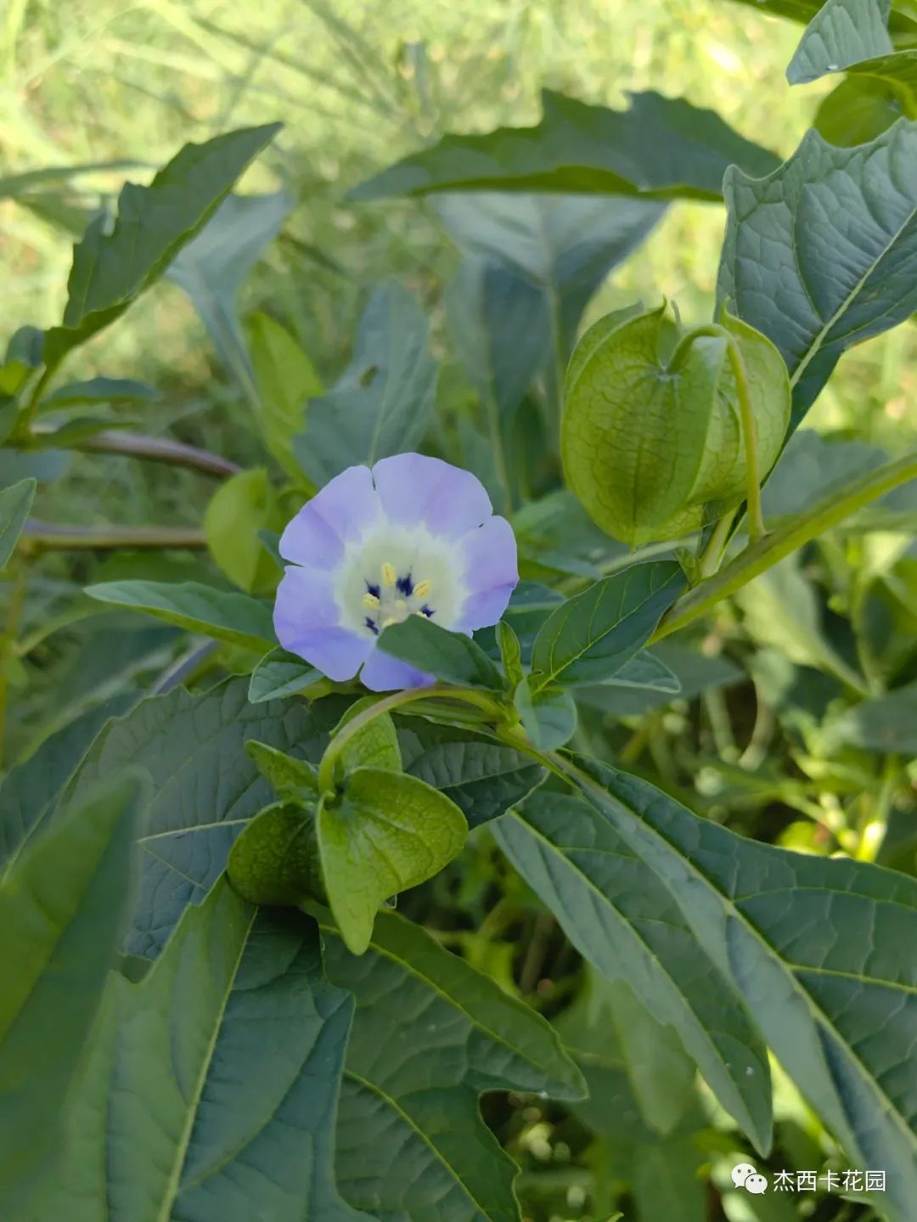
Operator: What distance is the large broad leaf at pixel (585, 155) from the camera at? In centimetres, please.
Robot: 27.6 centimetres
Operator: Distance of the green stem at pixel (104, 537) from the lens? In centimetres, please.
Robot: 28.5 centimetres
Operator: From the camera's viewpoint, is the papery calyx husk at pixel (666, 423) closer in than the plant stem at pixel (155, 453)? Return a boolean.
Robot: true
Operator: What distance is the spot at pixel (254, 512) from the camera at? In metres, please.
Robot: 0.261 metres
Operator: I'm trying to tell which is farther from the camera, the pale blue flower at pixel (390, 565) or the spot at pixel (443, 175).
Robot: the spot at pixel (443, 175)
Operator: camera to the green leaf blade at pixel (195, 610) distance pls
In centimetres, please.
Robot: 20.5 centimetres
